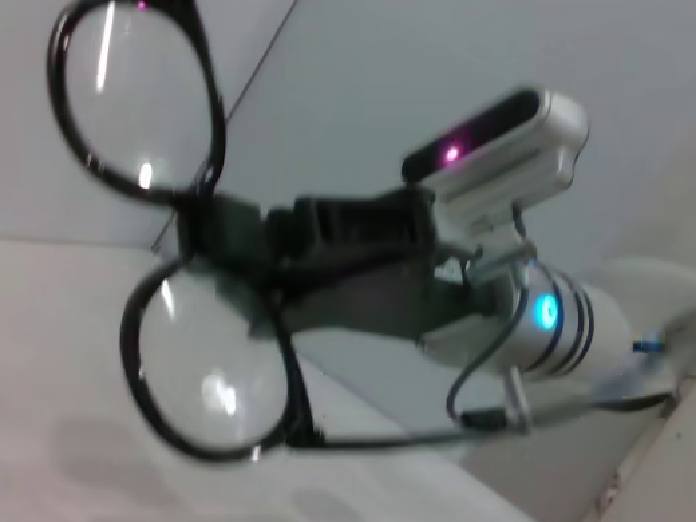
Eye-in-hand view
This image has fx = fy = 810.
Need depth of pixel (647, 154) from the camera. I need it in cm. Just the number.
74.2
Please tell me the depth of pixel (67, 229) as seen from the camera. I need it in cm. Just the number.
70.4
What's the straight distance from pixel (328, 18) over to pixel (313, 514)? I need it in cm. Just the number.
50.0
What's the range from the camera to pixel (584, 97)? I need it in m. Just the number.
0.753
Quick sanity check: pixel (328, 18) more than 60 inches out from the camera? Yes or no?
No
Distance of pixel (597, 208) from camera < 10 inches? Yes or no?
No
